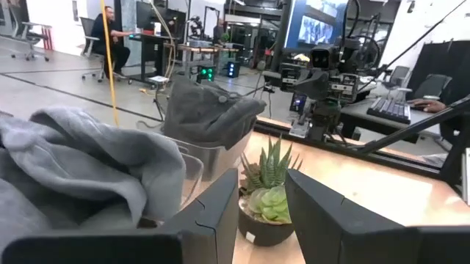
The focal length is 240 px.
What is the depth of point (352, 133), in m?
1.078
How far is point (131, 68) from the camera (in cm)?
517.5
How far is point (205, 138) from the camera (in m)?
0.475
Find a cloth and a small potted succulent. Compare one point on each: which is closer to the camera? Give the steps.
Cloth: at (92, 174), depth: about 17.8 cm
Small potted succulent: at (265, 224), depth: about 30.6 cm
Compare the depths: 17.8 < 30.6
Answer: cloth
